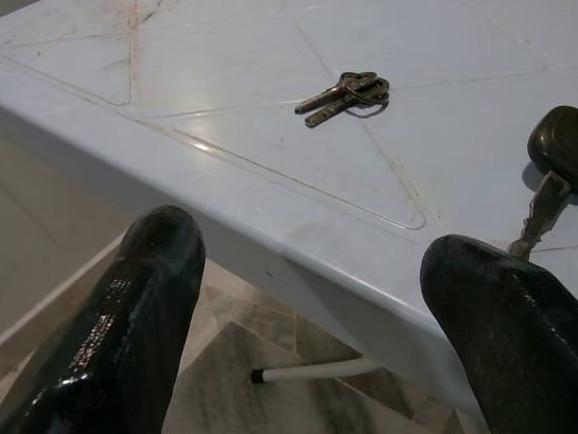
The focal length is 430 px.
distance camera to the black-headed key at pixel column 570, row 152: 162 mm.
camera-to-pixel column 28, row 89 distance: 265 mm.
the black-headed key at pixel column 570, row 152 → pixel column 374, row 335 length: 101 mm.
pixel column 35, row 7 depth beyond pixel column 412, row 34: 97 mm.
